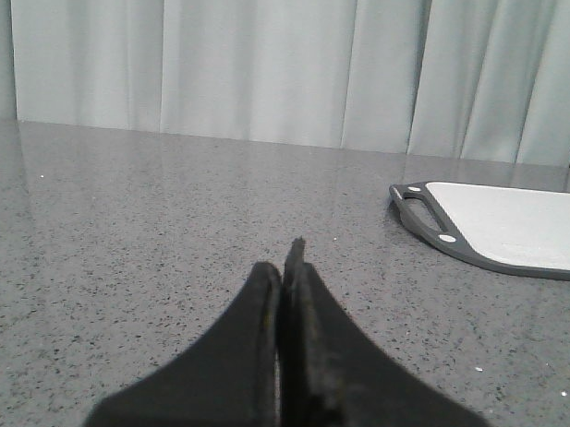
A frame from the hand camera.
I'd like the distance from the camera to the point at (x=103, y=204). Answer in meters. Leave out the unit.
0.463
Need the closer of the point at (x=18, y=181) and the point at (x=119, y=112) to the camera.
point at (x=18, y=181)
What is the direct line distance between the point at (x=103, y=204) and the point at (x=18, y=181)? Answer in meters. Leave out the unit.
0.123
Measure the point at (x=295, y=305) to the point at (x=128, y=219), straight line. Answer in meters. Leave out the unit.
0.362
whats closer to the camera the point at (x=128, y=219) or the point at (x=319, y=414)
point at (x=319, y=414)
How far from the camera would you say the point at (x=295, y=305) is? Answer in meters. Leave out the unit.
0.100
